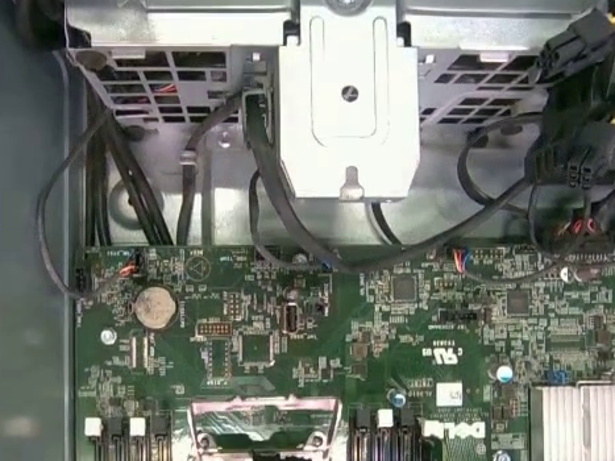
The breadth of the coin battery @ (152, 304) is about 22 millimetres.
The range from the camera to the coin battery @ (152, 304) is 252 millimetres.
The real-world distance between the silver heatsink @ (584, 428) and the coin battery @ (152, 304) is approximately 220 millimetres.
